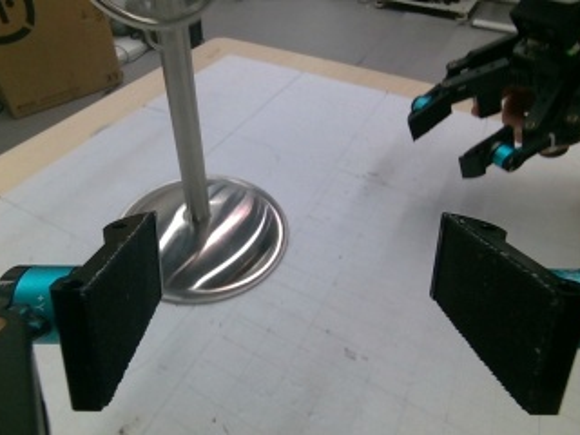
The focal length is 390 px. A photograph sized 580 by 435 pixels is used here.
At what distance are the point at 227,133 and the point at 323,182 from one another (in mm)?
132

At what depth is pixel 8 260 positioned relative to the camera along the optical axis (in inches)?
11.53

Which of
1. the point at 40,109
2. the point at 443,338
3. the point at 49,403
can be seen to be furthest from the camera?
the point at 40,109

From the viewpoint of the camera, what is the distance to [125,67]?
6.451ft

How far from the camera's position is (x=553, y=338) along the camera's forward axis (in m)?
0.068

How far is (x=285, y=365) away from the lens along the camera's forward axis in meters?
0.253

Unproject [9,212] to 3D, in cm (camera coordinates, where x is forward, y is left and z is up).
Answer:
(33.0, 25.1, 0.4)

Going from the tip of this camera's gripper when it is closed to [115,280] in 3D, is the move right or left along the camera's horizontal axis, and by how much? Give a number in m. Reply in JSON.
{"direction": "left", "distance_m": 0.036}

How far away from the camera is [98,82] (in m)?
1.729

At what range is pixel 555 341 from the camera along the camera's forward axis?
2.68 inches

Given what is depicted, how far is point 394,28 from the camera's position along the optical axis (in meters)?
2.635

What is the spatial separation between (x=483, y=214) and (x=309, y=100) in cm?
25.3

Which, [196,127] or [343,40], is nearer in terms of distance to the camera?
[196,127]

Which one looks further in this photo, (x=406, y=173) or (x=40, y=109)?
(x=40, y=109)

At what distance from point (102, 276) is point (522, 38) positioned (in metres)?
0.348

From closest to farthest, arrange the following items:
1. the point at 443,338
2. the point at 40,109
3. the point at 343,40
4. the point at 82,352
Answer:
the point at 82,352, the point at 443,338, the point at 40,109, the point at 343,40

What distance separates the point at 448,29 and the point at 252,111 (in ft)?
8.799

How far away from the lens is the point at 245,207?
0.346 metres

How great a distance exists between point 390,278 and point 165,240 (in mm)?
180

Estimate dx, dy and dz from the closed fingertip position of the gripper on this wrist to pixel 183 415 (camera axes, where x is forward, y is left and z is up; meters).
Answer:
(0.111, 0.063, -0.109)

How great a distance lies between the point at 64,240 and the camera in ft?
1.023

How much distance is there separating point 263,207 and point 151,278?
10.15 inches

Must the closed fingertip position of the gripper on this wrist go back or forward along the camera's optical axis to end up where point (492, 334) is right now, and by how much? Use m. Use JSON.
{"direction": "back", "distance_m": 0.030}

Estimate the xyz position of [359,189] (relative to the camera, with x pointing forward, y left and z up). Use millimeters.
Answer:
(388, -67, 27)

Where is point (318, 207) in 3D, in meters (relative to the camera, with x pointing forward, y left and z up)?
(0.365, -0.025, 0.009)

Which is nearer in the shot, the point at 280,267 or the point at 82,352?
the point at 82,352

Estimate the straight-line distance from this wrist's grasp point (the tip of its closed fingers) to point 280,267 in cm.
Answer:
20.1
